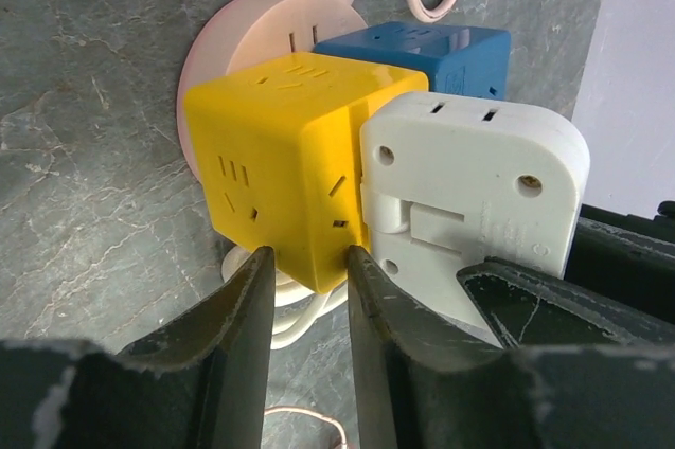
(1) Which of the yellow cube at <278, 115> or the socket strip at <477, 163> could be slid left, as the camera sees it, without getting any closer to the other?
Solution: The yellow cube
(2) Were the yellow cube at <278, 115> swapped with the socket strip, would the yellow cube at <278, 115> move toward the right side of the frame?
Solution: Yes
